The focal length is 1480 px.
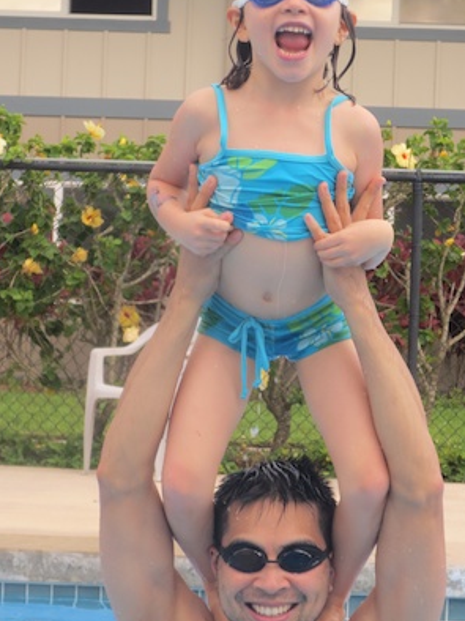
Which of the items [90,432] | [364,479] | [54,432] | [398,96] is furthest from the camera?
[398,96]

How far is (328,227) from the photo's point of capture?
2537 mm

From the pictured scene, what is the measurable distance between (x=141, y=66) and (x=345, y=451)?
12670 millimetres

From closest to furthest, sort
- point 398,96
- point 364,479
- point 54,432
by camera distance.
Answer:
1. point 364,479
2. point 54,432
3. point 398,96

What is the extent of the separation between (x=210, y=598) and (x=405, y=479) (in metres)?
0.45

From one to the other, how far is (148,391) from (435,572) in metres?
0.56

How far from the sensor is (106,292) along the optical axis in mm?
9067

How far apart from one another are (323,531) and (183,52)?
1264cm

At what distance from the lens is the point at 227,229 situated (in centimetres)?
253

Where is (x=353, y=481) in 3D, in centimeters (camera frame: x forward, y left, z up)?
(238, -20, -28)

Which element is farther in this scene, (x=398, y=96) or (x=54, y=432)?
(x=398, y=96)

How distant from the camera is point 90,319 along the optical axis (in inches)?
358

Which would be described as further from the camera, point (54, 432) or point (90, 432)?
point (54, 432)

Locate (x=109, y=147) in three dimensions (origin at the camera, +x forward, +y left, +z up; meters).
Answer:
(8.80, 0.73, 0.97)

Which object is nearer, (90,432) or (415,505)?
(415,505)

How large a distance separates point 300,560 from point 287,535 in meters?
0.05

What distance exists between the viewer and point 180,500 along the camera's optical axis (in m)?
2.46

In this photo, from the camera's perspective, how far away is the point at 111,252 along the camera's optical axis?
885 cm

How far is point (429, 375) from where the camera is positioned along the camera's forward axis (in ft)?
30.9

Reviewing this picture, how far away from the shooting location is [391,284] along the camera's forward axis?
9.29m

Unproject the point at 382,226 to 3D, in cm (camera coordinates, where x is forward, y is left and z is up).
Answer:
(254, -26, 14)

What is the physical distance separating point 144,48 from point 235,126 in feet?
40.6

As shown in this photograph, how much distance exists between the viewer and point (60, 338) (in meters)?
9.23
